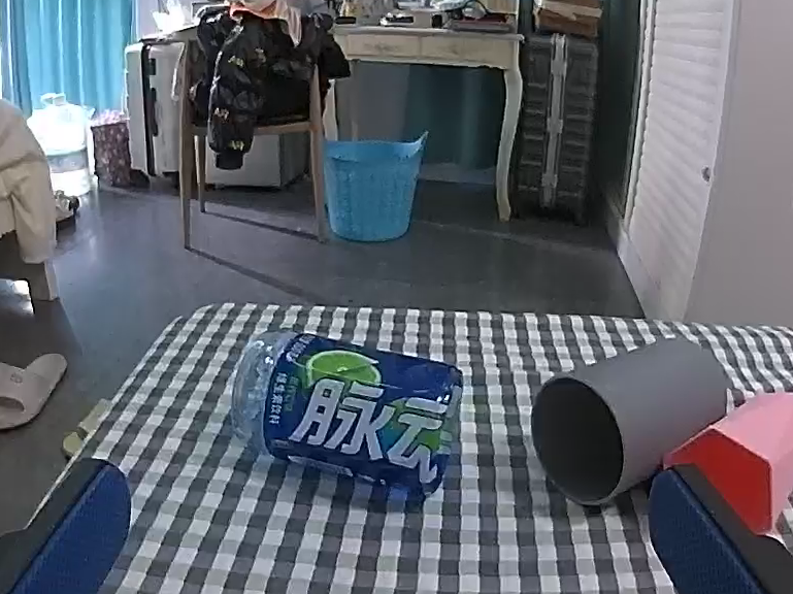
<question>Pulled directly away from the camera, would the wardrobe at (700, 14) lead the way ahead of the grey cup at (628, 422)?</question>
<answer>yes</answer>
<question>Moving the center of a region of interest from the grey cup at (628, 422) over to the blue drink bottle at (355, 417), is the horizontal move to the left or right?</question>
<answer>left</answer>
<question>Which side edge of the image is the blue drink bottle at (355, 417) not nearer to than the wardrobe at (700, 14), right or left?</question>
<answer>right</answer>
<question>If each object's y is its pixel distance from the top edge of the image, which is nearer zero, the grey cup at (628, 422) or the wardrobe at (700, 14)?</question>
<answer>the wardrobe</answer>
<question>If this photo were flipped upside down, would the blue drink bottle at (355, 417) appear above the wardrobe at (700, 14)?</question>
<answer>yes</answer>
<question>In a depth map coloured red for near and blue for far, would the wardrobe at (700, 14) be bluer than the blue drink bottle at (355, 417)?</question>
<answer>yes</answer>
